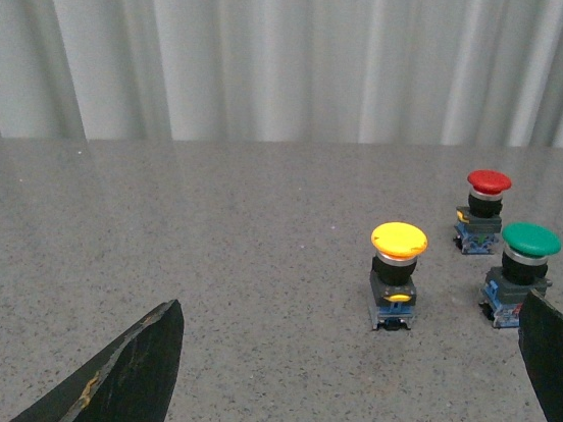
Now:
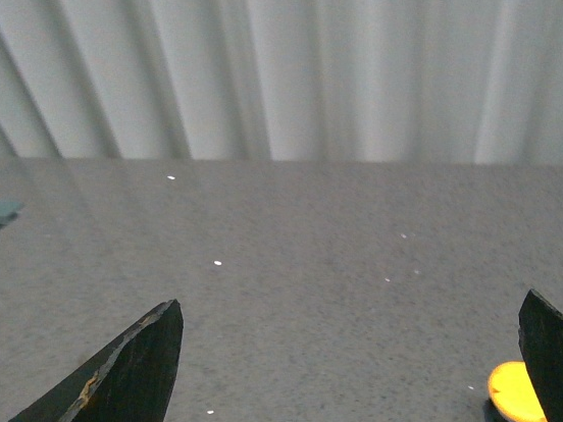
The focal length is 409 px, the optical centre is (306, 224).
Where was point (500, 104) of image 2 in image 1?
[377, 91]
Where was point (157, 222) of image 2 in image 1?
[48, 186]
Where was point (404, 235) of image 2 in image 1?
[300, 188]
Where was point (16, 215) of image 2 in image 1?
out of view
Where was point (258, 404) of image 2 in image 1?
hidden
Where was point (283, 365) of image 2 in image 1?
[189, 279]
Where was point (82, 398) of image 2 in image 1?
on the gripper
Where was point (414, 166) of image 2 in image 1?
[307, 145]
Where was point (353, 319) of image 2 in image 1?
[256, 244]
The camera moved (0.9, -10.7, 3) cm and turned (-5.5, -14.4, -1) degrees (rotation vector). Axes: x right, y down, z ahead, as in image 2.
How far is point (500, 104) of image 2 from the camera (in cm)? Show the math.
Match in image 1: (377, 91)
Lens distortion: small
With the camera's turn undone = (377, 91) rotated by (5.5, 14.4, 1) degrees = (499, 35)
Parallax in y = 35 - 104 = -69 px
Pixels from centre = 35 - 224 = -189 px
Depth = (focal length · move down - pixels from centre · move ahead) / parallax = (409 · (-10.7) - (-189) · 3) / (-69) = (-4376.3 - (-567)) / (-69) = -3809.3 / (-69) = 55.2 cm
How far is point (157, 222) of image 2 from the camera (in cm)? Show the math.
Match in image 1: (48, 186)
Lens distortion: small
With the camera's turn undone = (48, 186) rotated by (5.5, 14.4, 1) degrees = (173, 149)
Parallax in y = 149 - 222 = -73 px
Pixels from centre = 149 - 224 = -75 px
Depth = (focal length · move down - pixels from centre · move ahead) / parallax = (409 · (-10.7) - (-75) · 3) / (-73) = (-4376.3 - (-225)) / (-73) = -4151.3 / (-73) = 56.9 cm
